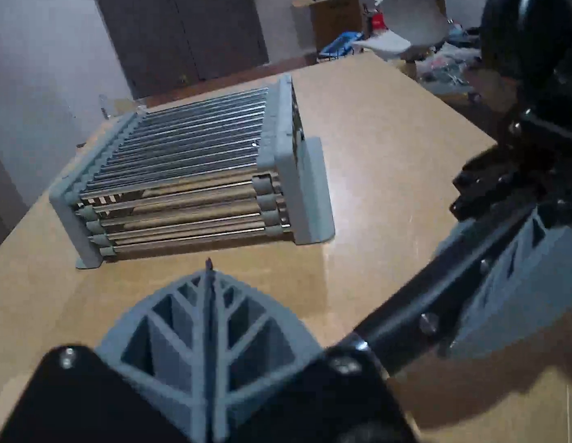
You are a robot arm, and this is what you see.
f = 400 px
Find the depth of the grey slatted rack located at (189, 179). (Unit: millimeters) The grey slatted rack located at (189, 179) sits about 320 millimeters away.
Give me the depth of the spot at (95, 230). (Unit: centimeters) The camera is 35.5 centimeters from the spot at (95, 230).
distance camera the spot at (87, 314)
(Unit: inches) 12.9 inches.
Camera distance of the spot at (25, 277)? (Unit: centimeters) Somewhere near 38.6 centimeters.
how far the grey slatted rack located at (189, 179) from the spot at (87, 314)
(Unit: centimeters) 14.9 centimeters or so.
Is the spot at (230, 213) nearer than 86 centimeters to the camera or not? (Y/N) Y.
